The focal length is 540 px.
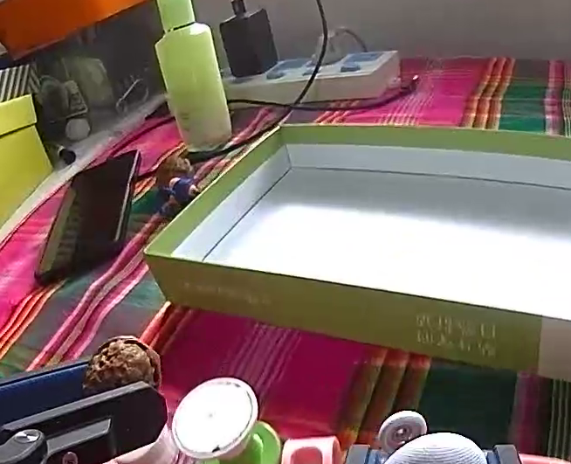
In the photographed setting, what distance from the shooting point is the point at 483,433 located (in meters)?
0.176

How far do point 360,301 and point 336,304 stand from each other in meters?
0.013

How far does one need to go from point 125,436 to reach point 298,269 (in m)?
0.159

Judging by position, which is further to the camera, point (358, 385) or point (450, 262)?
point (450, 262)

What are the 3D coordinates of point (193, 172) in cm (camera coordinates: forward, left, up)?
(41.9, 7.3, 4.7)

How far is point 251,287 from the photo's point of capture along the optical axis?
0.820 feet

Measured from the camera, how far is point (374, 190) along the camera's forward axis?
1.100ft

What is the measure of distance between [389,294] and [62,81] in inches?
24.04

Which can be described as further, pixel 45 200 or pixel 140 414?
pixel 45 200

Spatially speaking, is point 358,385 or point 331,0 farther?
point 331,0

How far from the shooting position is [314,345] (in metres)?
0.241

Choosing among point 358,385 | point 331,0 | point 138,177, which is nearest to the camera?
point 358,385

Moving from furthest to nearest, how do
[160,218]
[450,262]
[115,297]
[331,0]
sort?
[331,0] → [160,218] → [115,297] → [450,262]

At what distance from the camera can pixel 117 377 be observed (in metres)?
0.155

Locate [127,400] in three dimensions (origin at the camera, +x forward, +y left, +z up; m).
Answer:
(0.145, 0.047, -0.045)

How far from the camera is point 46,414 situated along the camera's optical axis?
0.130 metres

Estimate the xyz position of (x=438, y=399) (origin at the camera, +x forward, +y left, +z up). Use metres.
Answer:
(0.195, -0.059, -0.065)

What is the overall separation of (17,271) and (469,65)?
0.471 meters

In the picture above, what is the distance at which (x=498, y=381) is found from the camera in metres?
0.193

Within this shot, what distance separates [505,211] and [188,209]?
0.591ft

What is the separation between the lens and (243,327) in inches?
10.44

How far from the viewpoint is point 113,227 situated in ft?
1.266

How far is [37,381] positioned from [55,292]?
0.710 ft
